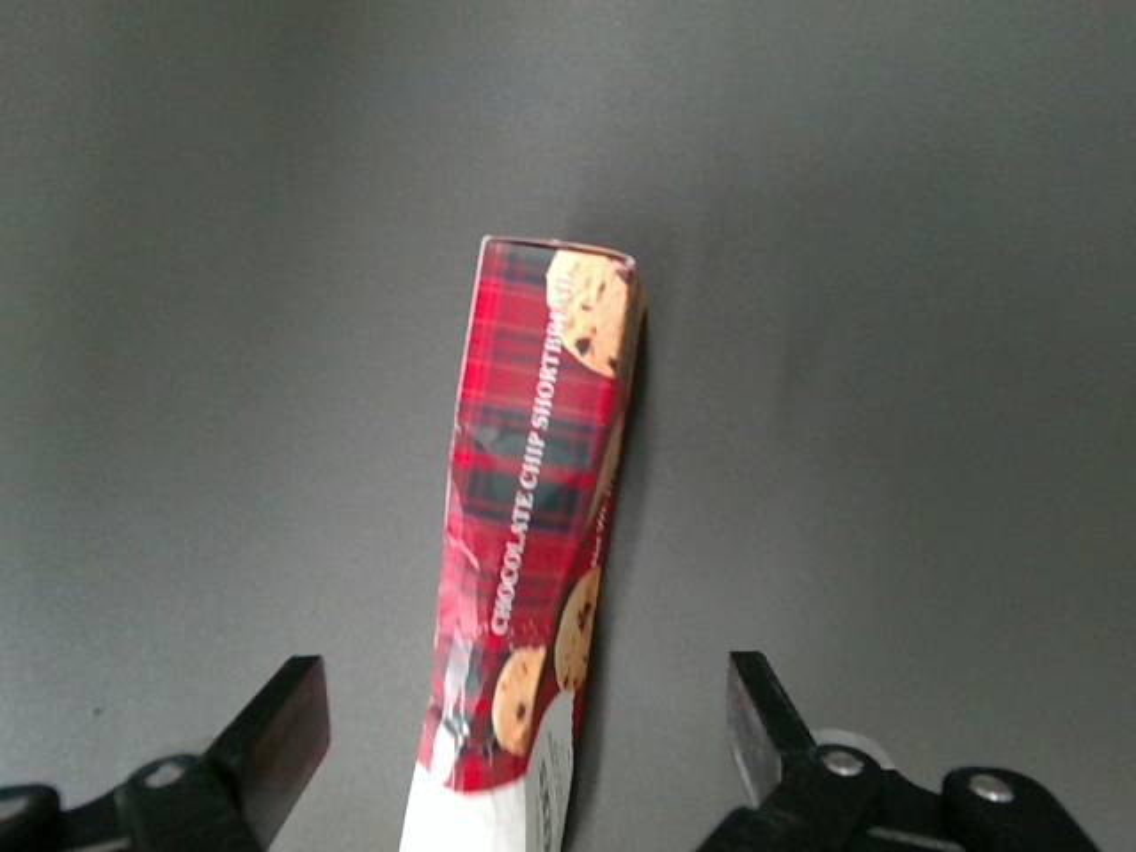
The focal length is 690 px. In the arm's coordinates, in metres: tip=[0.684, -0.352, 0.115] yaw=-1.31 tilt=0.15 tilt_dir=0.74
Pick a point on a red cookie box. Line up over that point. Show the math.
Red cookie box: pixel (533, 533)
Where the gripper would land: (530, 633)
Offset right in the image ≈ 0.001 m
Offset up in the image ≈ 0.027 m
Image right, in the arm's axes = (cos(yaw), sin(yaw)) = (cos(-1.31), sin(-1.31)) = (0.258, -0.966)
Image up, in the arm's axes = (-sin(yaw), cos(yaw)) = (0.966, 0.258)
Move = offset right × image right + offset up × image up = 0.001 × (0.258, -0.966) + 0.027 × (0.966, 0.258) = (0.026, 0.006) m
New position = tip + move = (0.684, -0.352) + (0.026, 0.006) = (0.710, -0.346) m
Distance to move = √(0.026² + 0.006²) = 0.027 m
Already lined up (within 0.02 m)? 0.027 ≥ 0.02, so no
